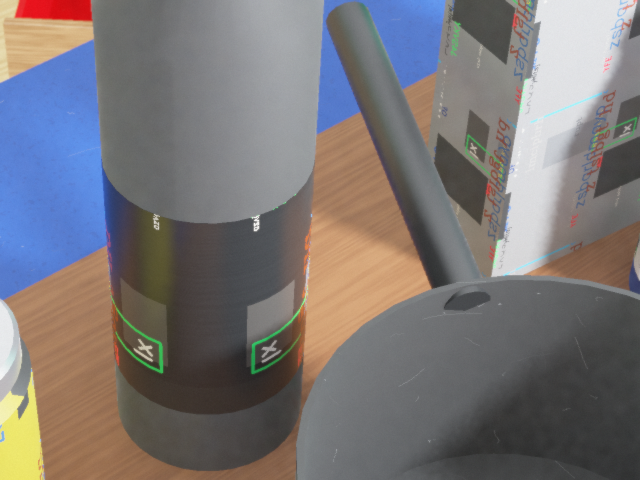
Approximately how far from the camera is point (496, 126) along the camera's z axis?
75.1cm

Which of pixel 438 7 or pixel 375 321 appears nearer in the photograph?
pixel 375 321

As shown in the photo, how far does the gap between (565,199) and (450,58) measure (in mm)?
99

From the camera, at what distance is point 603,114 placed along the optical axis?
772 millimetres

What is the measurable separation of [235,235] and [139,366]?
99mm

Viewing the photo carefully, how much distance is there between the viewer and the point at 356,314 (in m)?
0.795

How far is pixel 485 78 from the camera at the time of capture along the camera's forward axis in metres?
0.744

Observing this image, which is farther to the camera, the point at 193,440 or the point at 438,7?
the point at 438,7

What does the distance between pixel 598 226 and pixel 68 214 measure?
286 millimetres

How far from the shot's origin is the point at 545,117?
74.5cm

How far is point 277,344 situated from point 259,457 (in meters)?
0.072

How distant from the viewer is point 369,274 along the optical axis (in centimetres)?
81.7

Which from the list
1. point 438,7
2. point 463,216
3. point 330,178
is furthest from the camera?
point 438,7

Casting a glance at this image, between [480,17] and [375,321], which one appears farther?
[480,17]

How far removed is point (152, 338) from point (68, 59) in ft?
1.078

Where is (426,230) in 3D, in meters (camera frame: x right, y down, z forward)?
(0.046, -0.004, 0.669)

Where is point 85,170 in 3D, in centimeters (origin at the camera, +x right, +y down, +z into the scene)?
(-13.1, -3.9, 87.1)

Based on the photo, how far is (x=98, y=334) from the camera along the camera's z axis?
2.549 ft

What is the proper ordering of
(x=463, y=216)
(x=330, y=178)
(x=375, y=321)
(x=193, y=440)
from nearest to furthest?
(x=375, y=321)
(x=193, y=440)
(x=463, y=216)
(x=330, y=178)

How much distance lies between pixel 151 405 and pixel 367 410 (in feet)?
0.330

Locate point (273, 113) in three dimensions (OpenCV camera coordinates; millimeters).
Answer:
(-17, -47, 585)

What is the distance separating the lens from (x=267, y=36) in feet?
1.847

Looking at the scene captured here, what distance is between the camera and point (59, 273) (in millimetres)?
807
